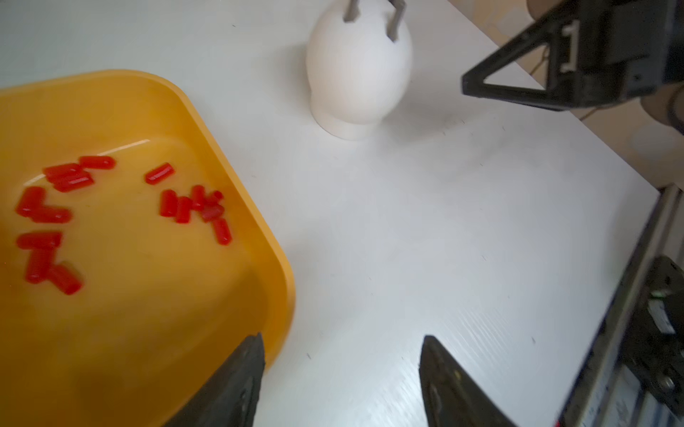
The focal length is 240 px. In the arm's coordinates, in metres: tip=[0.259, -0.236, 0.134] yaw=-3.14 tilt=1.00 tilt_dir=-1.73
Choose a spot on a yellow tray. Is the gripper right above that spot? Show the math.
Yellow tray: pixel (110, 353)
Going straight down, the gripper lands at: (305, 351)
Error right in the image ≈ -0.138 m
Error up in the image ≈ -0.002 m
Image right, in the arm's axes = (cos(yaw), sin(yaw)) = (cos(-3.14), sin(-3.14)) = (-1.000, -0.002)
Image up, in the arm's axes = (-sin(yaw), cos(yaw)) = (0.002, -1.000)
Move = error right · image right + error up · image up = -0.138 · (-1.000, -0.002) + (-0.002) · (0.002, -1.000) = (0.138, 0.002) m
New position = tip + move = (0.259, -0.236) + (0.138, 0.002) = (0.397, -0.234) m
Distance to move = √(0.138² + 0.002²) = 0.138 m
Lined up (within 0.02 m)? 0.138 ≥ 0.02, so no
